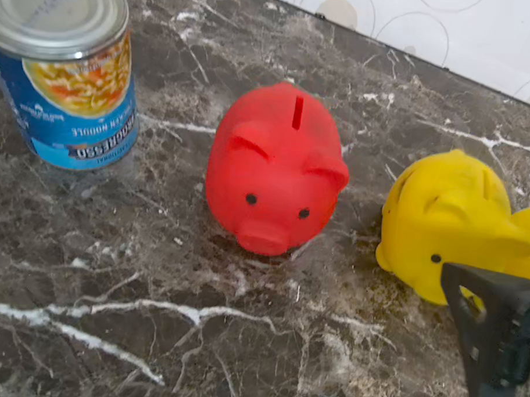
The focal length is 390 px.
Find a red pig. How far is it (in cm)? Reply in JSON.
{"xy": [275, 169], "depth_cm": 25.0}
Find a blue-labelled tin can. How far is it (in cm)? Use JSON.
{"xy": [60, 61], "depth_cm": 22.4}
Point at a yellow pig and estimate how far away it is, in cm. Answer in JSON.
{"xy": [440, 218], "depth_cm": 28.0}
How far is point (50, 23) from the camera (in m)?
0.228
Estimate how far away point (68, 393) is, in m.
0.245
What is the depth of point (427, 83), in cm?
50.1
